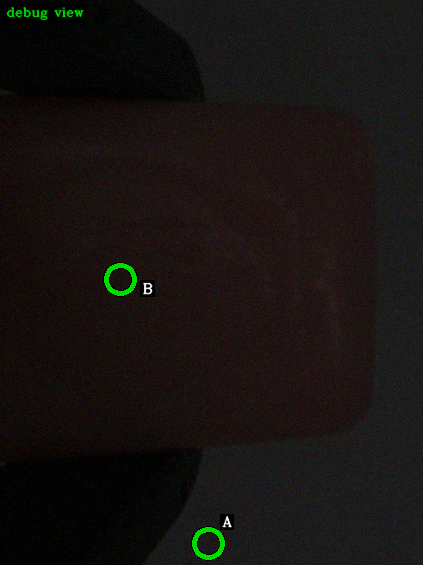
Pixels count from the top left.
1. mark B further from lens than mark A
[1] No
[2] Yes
1
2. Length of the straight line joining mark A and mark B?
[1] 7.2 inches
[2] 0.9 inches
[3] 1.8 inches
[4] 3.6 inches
4
